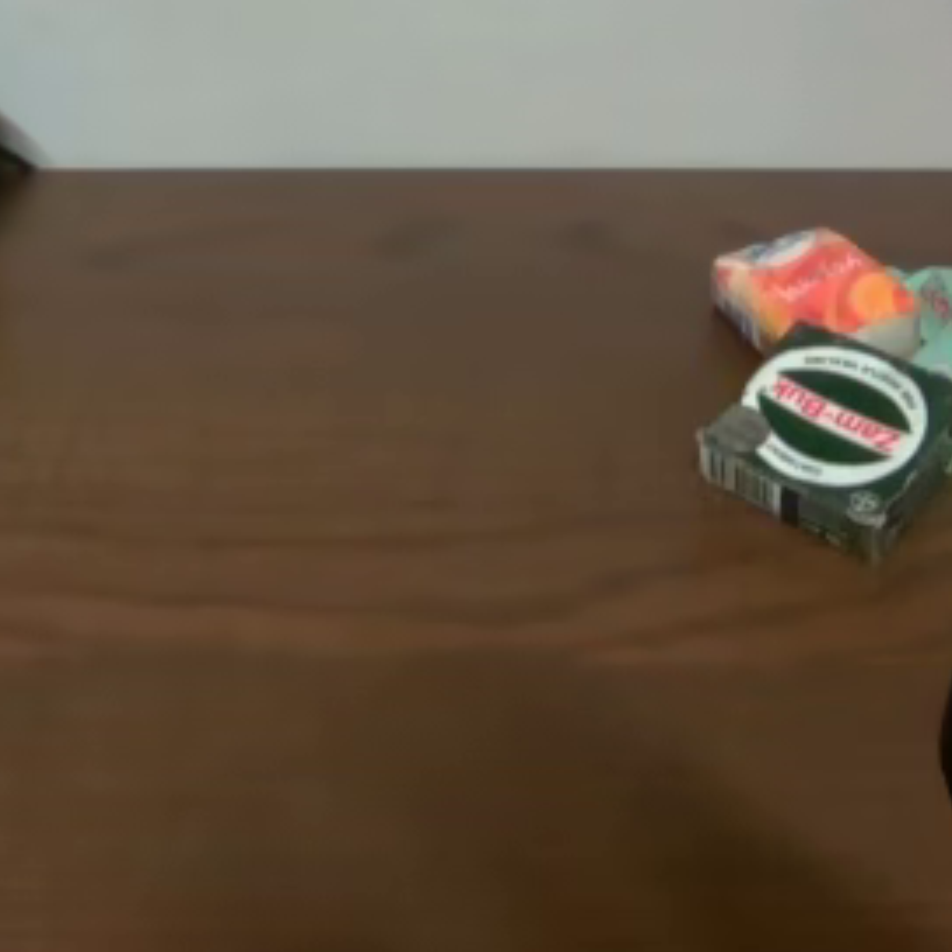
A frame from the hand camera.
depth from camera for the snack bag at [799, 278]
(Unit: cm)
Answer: About 43.8 centimeters.
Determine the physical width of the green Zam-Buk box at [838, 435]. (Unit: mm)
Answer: About 65 millimeters.
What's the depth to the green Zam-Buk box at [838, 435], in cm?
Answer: About 35.8 centimeters.
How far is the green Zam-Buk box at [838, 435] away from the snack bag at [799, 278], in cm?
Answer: About 9.9 centimeters.
